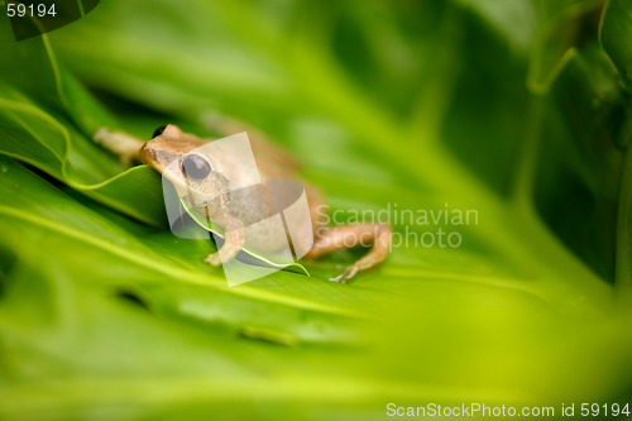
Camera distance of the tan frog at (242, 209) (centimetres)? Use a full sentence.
Along the camera's viewing axis, the tan frog at (242, 209) is 6.4 cm out.
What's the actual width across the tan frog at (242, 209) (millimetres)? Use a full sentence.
The width across the tan frog at (242, 209) works out to 17 mm.
